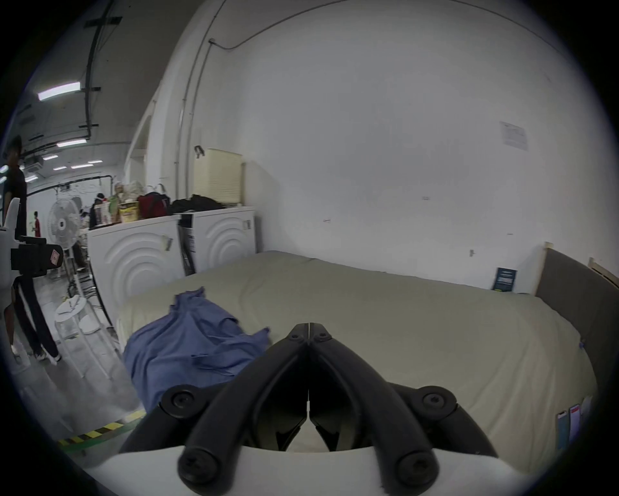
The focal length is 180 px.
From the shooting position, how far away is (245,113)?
4.714ft

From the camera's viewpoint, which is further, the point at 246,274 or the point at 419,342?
the point at 246,274

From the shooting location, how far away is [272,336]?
502 mm

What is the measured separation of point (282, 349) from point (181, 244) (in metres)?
1.173

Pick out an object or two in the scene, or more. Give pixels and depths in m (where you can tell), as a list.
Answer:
- shirt (187,341): 0.428 m
- grey headboard (575,316)

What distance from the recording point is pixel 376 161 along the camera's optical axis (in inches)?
39.96

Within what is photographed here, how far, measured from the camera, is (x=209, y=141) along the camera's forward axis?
1.659 metres

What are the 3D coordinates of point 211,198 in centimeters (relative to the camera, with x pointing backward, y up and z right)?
(-128.6, 39.8, -78.0)

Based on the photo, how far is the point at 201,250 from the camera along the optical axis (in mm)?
1044

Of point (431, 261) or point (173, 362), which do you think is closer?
point (173, 362)

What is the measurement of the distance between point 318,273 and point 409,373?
0.705 meters

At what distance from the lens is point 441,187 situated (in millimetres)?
850

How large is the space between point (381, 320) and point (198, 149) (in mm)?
1732

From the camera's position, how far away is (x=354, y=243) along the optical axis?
1199 mm

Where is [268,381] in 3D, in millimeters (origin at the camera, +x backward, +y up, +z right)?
(-58, -52, -16)

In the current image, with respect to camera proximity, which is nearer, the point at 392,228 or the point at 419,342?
the point at 419,342

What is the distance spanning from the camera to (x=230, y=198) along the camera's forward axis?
1.459 metres

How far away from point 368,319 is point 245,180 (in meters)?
1.564
